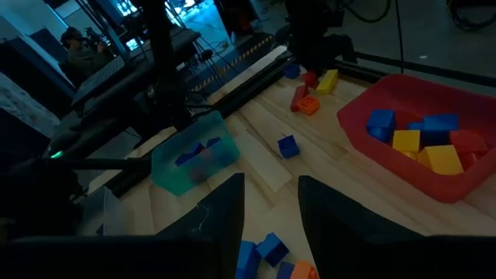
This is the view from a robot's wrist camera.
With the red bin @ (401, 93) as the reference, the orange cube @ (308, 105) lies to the left in the picture.
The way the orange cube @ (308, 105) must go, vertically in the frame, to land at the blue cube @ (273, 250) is down.
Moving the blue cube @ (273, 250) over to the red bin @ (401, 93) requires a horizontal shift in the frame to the right.
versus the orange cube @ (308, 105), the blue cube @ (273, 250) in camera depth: closer
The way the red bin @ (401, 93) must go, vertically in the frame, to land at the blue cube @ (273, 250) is down.
